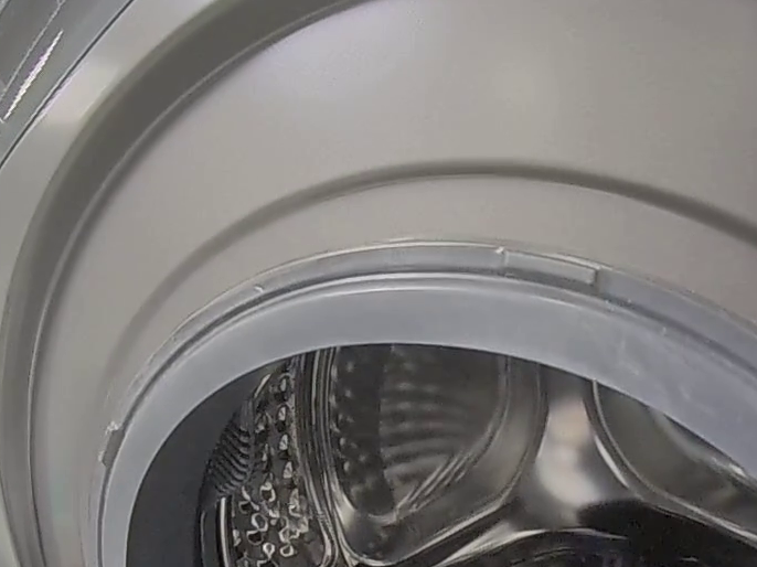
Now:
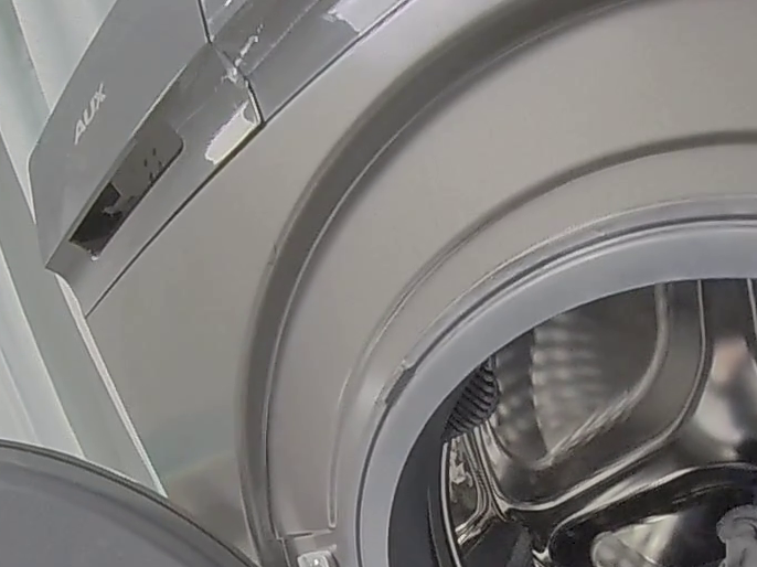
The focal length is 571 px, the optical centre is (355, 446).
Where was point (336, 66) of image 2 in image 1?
[49, 107]
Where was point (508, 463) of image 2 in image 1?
[355, 516]
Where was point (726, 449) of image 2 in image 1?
[568, 513]
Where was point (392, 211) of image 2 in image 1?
[102, 259]
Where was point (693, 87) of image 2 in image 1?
[365, 108]
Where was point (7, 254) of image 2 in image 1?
out of view
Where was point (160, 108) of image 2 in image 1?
out of view
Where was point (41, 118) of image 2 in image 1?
out of view
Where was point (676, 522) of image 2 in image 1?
out of view
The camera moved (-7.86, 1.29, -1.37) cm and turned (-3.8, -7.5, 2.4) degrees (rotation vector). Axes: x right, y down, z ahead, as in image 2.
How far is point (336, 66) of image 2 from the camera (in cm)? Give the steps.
Same point in image 1: (49, 107)
Lens distortion: too large to triangulate
Depth by eye ≈ 17.7 cm
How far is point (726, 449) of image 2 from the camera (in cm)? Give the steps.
Same point in image 1: (568, 513)
Lens distortion: too large to triangulate
Depth by eye ≈ 40.7 cm
